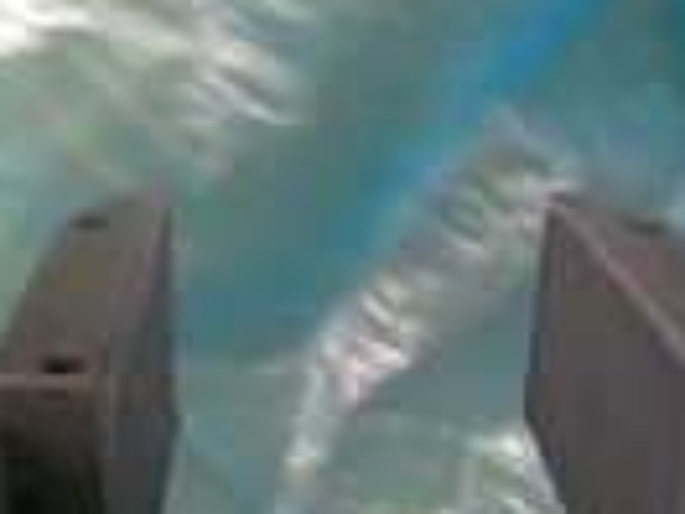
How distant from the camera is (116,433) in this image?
0.259 ft

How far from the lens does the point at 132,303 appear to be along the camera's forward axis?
0.286 feet

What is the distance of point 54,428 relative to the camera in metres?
0.075

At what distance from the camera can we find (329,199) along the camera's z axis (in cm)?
30.1

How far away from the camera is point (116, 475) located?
7.9 cm

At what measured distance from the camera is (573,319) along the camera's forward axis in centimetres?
9.7
